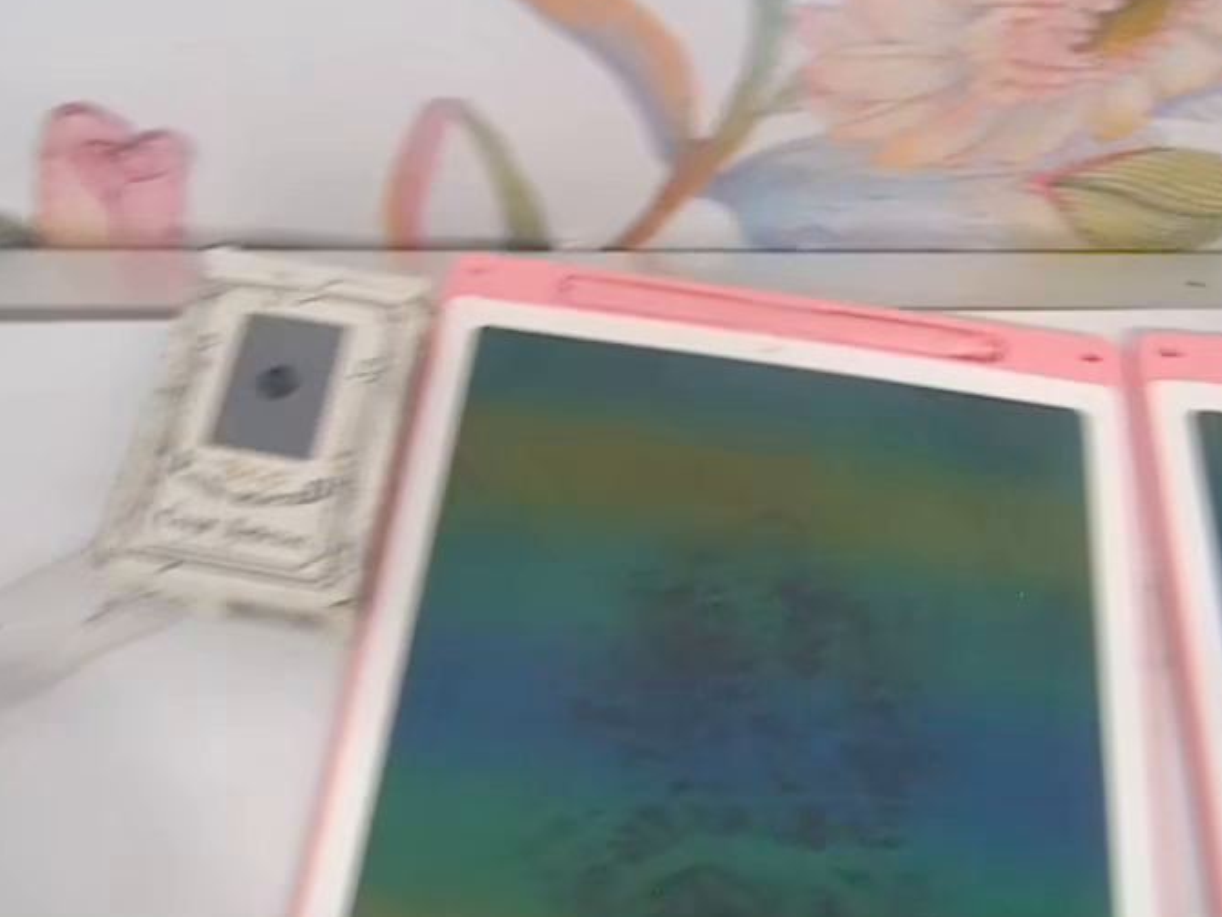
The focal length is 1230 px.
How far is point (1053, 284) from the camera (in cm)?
36.2
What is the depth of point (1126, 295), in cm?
35.9
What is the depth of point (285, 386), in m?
0.317
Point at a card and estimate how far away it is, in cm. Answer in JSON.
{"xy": [267, 461], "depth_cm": 30.8}
